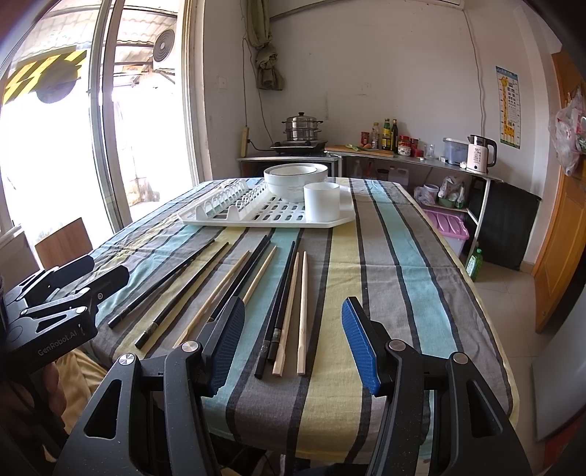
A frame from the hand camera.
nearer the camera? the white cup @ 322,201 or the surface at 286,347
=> The surface at 286,347 sits closer.
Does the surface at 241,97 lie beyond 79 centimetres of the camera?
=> Yes
